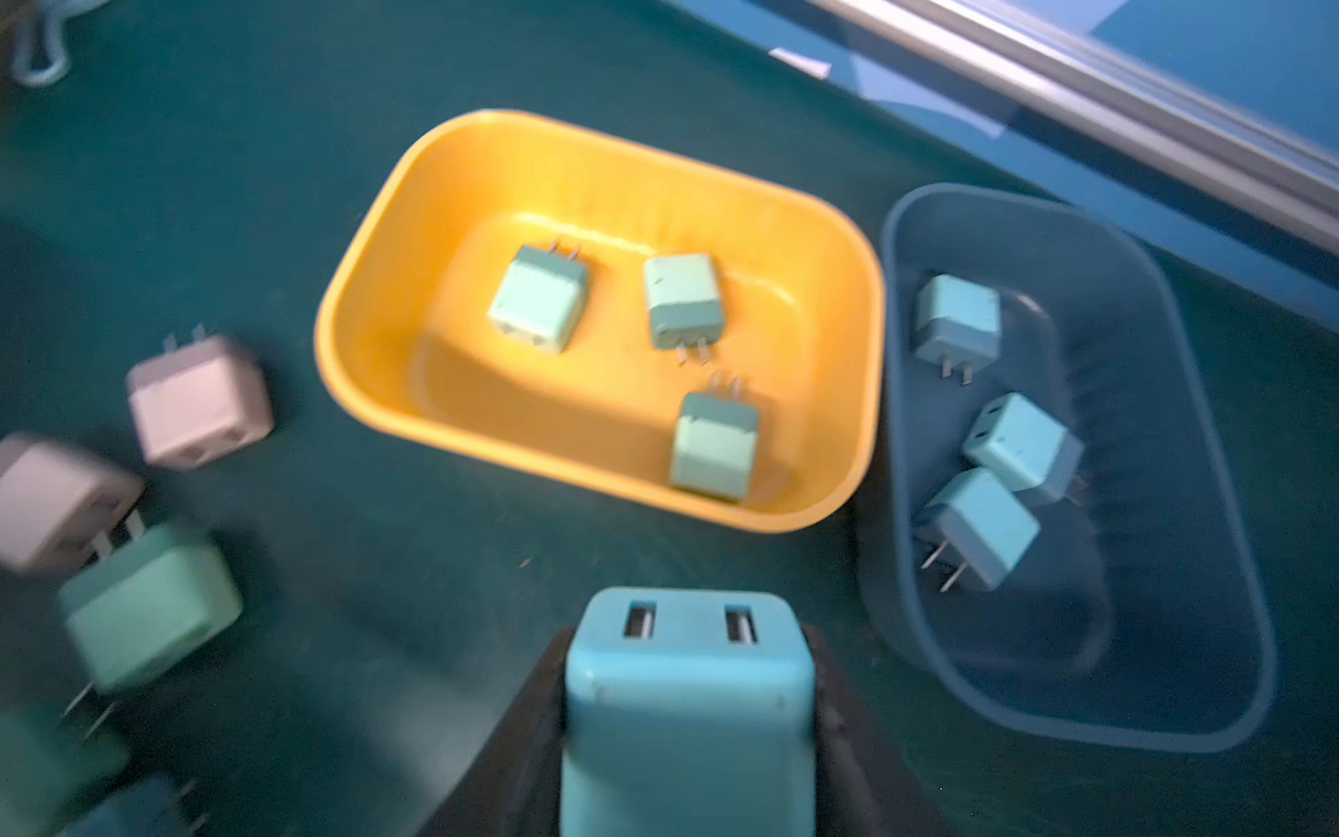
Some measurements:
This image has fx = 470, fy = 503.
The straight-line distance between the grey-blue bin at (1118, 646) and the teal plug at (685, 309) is 27.8 cm.
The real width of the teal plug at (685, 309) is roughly 4.2 cm.
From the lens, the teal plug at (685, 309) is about 26.4 cm away.
